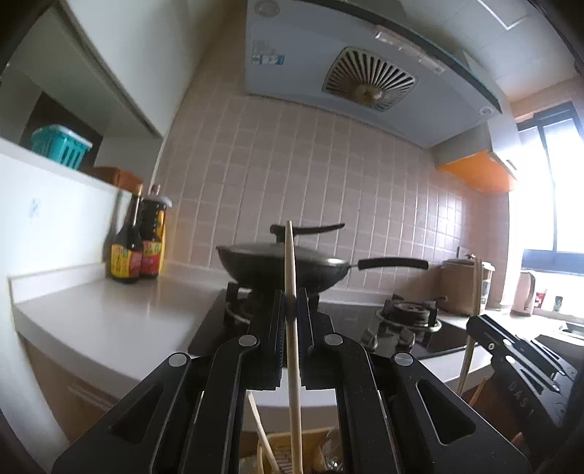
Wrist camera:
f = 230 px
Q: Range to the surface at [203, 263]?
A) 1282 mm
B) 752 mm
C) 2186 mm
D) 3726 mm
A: B) 752 mm
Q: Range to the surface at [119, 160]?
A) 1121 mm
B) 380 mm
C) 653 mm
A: C) 653 mm
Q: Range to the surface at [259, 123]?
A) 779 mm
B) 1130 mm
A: A) 779 mm
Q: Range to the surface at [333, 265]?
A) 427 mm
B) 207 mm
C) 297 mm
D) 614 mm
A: A) 427 mm
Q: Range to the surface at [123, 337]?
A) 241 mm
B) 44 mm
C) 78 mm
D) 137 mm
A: A) 241 mm
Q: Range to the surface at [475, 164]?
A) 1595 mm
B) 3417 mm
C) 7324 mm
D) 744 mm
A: D) 744 mm
